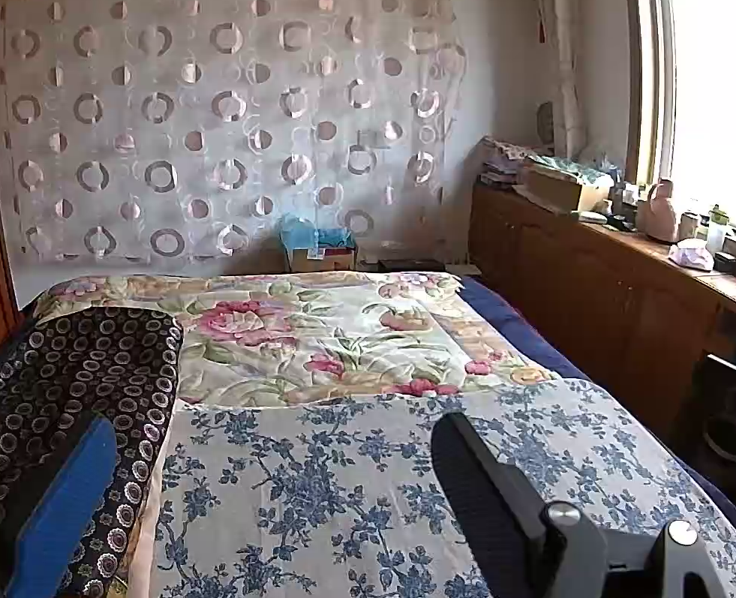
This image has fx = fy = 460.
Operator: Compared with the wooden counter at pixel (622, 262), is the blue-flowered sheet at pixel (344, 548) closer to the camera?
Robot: yes
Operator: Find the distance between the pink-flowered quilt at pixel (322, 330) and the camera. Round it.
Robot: 1.2 m
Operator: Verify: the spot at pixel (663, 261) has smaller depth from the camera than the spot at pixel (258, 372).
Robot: no
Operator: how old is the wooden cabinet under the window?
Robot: can't tell from the photo
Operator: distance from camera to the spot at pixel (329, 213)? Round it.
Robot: 2.2 m
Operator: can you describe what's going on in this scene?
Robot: it's a bedroom with a big bed covered in several patterned fabrics, and a sheer curtain with circles hangs along the back wall. a long wooden cabinet runs under a bright window on the right, with lots of odds and ends on top. the gripper's two fingers are in the foreground, and they aren't holding anything.
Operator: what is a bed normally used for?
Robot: sleeping or resting on
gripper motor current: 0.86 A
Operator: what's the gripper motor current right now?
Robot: 0.86 A
